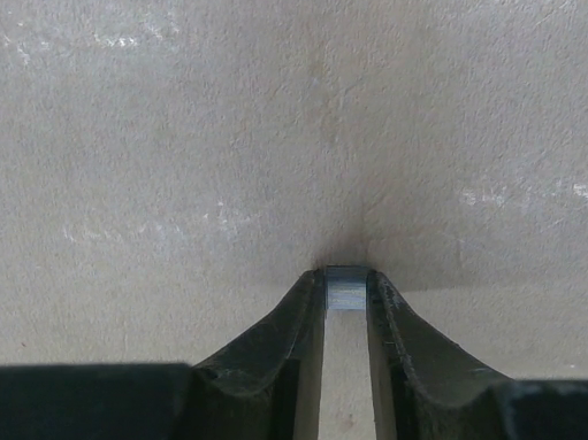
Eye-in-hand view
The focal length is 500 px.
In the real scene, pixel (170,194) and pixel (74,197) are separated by 29 millimetres, point to point.
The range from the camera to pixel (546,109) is 119 millimetres.
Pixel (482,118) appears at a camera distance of 122 millimetres.
